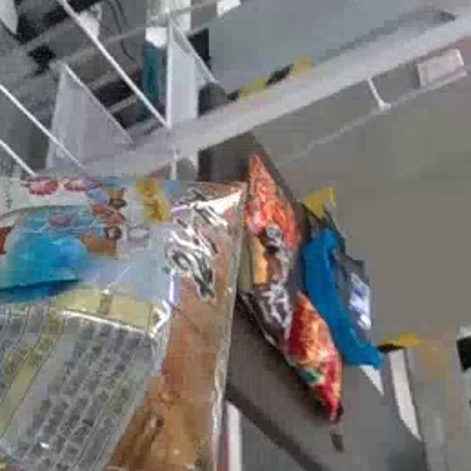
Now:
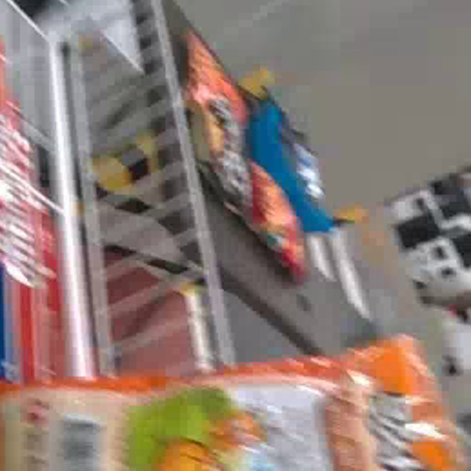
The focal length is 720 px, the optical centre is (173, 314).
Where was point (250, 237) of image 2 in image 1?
[287, 372]
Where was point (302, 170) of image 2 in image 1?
[354, 299]
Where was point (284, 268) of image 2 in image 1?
[320, 405]
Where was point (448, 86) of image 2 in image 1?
out of view
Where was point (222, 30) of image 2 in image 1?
[292, 147]
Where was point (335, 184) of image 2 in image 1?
[391, 310]
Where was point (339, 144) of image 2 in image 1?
[398, 271]
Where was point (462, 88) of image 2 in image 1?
out of view
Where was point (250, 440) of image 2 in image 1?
out of view
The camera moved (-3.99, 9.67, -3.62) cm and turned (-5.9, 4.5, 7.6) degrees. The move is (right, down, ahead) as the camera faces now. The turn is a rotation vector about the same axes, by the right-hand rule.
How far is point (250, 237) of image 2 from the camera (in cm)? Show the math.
Same point in image 1: (287, 372)
Lens distortion: small
Without the rotation = (287, 372) rotated by (5.9, -4.5, -7.6) degrees = (231, 286)
Shift in y = 286 - 237 = 49 px
Pixels from centre = 286 - 314 = -28 px
Depth = (focal length * move down - pixels from centre * move ahead) / shift = (720 * 9.67 - (-28) * (-3.62)) / 49 = (6962.4 - 101.36) / 49 = 6861.04 / 49 = 140.0 cm
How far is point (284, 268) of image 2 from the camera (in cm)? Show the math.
Same point in image 1: (320, 405)
Lens distortion: small
Without the rotation = (320, 405) rotated by (5.9, -4.5, -7.6) degrees = (267, 314)
Shift in y = 314 - 268 = 46 px
Pixels from centre = 314 - 314 = 0 px
Depth = (focal length * move down - pixels from centre * move ahead) / shift = (720 * 9.67 - 0 * (-3.62)) / 46 = (6962.4 - 0) / 46 = 6962.4 / 46 = 151.4 cm
